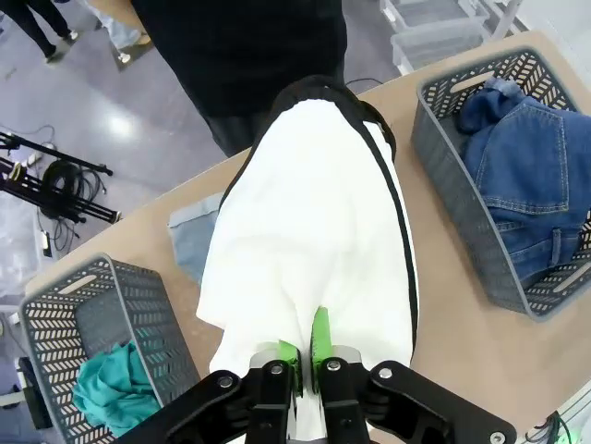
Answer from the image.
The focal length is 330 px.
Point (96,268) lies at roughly 389mm from the camera.
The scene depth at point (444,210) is 434mm.
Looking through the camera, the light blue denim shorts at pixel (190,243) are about 449mm away.
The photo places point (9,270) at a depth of 1540mm.
